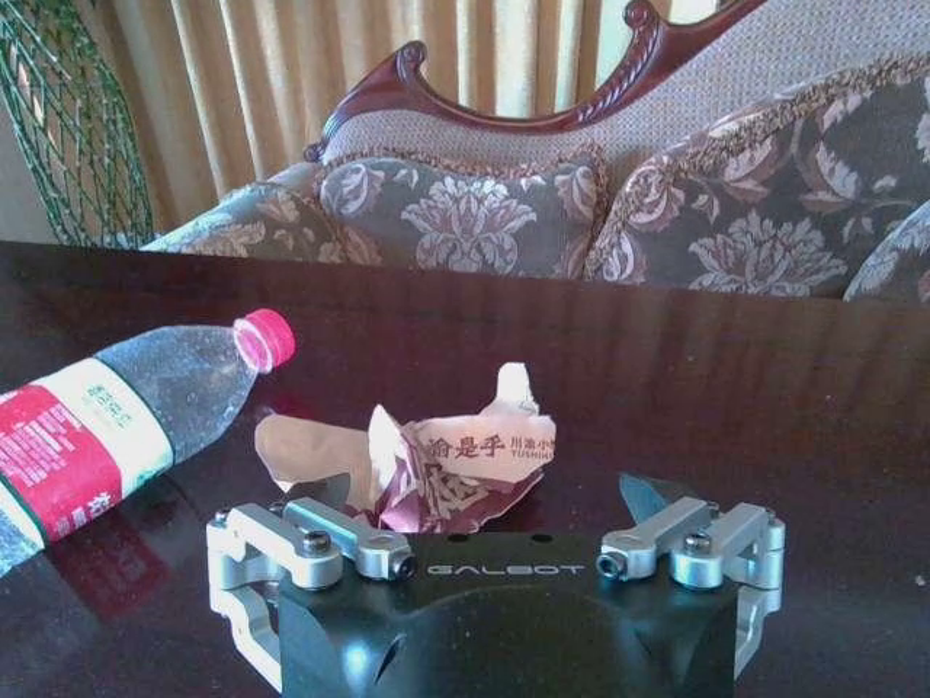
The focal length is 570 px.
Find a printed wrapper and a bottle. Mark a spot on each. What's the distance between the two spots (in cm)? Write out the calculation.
Printed wrapper: at (443, 473), depth ≈ 24.6 cm
Bottle: at (95, 428), depth ≈ 23.0 cm
Offset in the image plane ≈ 14.3 cm
Depth offset = 24.6 - 23.0 = 1.6 cm
Total distance = √(offset in the image plane² + depth offset²) = √(14.3² + 1.6²) = 14.4 cm
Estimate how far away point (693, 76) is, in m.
1.328
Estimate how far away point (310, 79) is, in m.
2.094
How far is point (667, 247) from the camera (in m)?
1.226
